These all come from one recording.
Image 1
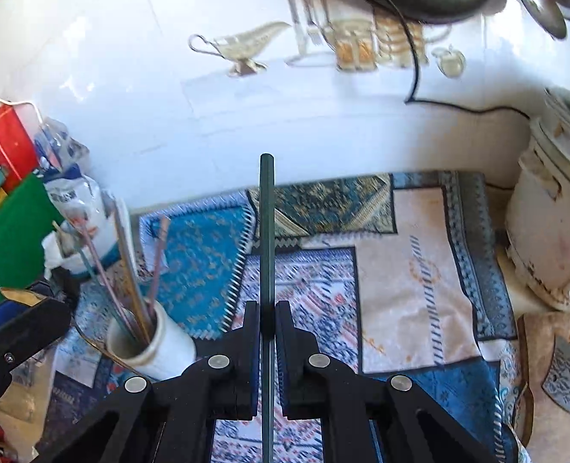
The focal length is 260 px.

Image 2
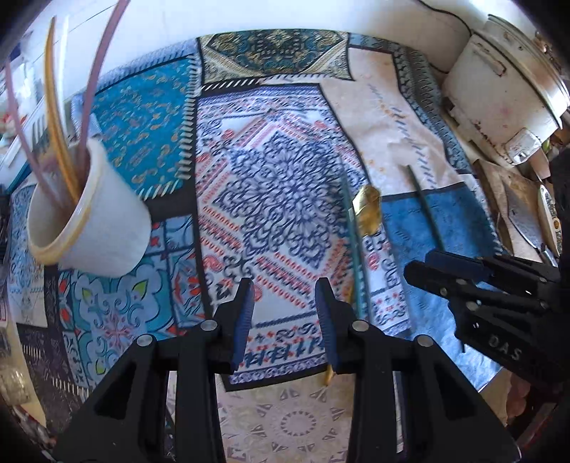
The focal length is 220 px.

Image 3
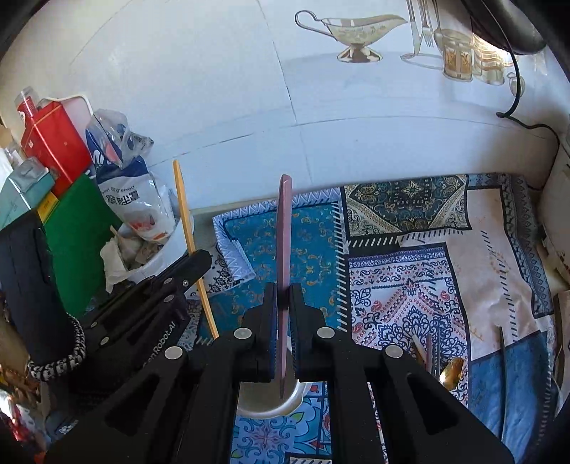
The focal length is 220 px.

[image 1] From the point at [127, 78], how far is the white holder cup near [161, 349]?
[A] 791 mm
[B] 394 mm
[B] 394 mm
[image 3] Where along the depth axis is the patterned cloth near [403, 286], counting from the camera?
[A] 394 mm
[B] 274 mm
[B] 274 mm
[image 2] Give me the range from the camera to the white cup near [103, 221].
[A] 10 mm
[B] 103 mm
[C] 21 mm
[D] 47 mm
[B] 103 mm
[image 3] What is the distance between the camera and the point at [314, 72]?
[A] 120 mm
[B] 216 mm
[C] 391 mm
[B] 216 mm
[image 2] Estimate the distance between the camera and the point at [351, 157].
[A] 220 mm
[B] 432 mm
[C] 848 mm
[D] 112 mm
[A] 220 mm
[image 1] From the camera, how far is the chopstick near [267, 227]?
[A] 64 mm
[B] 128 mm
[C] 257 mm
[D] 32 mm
[B] 128 mm
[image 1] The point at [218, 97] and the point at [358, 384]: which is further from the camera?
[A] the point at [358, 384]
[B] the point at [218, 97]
[B] the point at [218, 97]
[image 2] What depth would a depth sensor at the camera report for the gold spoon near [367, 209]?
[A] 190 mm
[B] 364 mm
[A] 190 mm
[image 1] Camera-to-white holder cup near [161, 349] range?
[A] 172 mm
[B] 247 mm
[B] 247 mm
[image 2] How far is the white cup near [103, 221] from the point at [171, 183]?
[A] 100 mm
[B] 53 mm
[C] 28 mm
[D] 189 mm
[A] 100 mm
